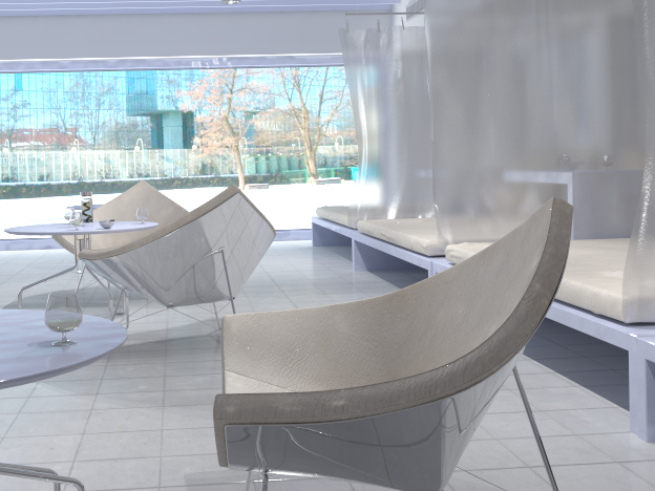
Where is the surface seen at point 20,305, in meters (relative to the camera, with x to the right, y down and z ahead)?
(-1.63, 0.32, 4.84)

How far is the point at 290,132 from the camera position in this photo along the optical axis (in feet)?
38.2

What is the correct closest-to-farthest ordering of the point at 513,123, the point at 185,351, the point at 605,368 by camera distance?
the point at 605,368 < the point at 185,351 < the point at 513,123

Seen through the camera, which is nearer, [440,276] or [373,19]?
[440,276]

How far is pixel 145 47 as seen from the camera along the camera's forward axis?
9554 millimetres

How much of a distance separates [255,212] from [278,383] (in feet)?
6.57

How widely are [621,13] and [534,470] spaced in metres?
3.28

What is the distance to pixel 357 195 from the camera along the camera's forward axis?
23.7 ft

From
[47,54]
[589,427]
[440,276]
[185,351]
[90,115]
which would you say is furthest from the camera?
[90,115]

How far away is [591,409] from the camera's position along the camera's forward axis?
3204mm

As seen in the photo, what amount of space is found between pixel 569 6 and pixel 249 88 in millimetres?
6906

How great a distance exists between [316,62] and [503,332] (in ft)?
28.4

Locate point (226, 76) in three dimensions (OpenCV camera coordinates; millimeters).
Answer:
(-1261, -2115, 11466)

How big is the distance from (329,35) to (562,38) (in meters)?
5.10

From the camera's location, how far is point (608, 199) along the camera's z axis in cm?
518

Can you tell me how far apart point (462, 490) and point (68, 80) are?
9758 millimetres

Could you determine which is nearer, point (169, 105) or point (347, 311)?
point (347, 311)

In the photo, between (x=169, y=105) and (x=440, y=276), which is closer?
(x=440, y=276)

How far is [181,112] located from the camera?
11.4 metres

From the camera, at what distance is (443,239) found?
4994mm

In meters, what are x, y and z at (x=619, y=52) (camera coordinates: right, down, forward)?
(1.57, -1.04, 5.11)

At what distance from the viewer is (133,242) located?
3.97 metres

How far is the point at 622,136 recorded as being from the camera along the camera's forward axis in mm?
5163
